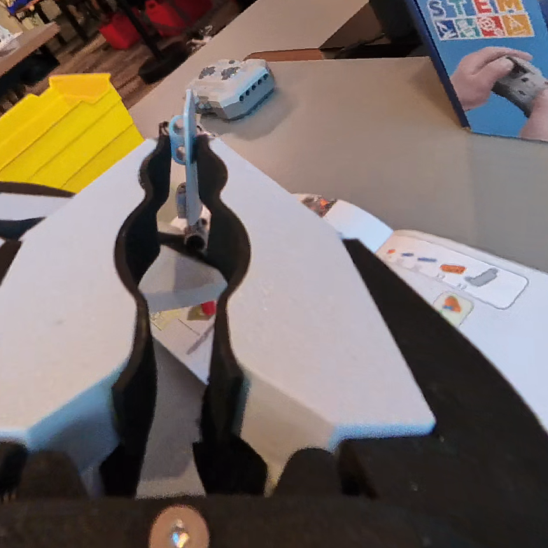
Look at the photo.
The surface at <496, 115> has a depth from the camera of 0.284 metres.
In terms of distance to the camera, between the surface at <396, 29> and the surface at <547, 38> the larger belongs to the surface at <396, 29>.
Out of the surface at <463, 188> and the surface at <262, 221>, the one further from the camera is the surface at <463, 188>.
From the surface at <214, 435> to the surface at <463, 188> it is 0.178 metres.
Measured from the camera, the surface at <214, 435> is 0.253 metres away.
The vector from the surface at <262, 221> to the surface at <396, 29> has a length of 0.385 metres.
